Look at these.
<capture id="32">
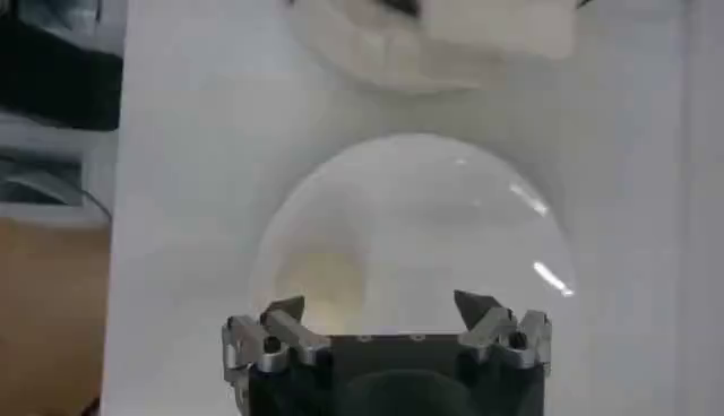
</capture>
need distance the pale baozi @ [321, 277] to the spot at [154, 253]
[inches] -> Roughly 6.1 inches.
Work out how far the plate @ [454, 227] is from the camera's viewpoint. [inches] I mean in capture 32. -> Its depth is about 14.5 inches.
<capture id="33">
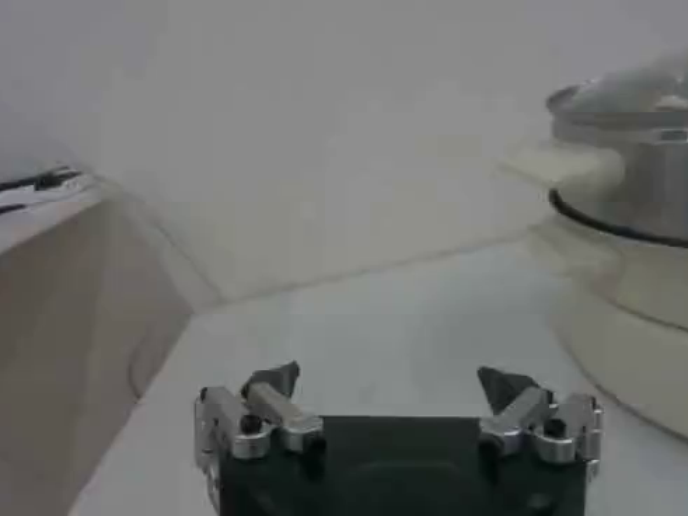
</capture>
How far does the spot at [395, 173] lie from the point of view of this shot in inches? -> Somewhere near 25.0 inches.
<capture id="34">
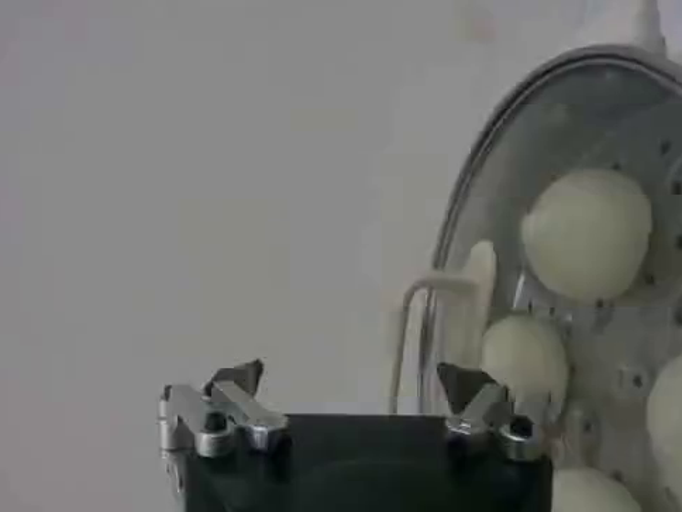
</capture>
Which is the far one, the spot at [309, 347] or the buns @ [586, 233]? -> The farther one is the spot at [309, 347].
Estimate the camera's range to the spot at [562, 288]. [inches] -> Roughly 11.1 inches from the viewpoint.
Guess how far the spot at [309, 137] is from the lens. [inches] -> 21.1 inches.
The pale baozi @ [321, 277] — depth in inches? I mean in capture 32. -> Its depth is about 13.7 inches.
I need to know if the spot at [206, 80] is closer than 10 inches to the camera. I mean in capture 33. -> no
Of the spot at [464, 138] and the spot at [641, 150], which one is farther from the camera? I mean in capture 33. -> The spot at [464, 138] is the more distant one.
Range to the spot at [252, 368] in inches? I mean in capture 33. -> Roughly 20.9 inches from the viewpoint.
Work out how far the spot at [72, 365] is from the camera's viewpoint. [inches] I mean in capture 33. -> 30.3 inches or so.
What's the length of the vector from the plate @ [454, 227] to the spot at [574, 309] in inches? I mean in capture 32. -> My estimate is 6.0 inches.
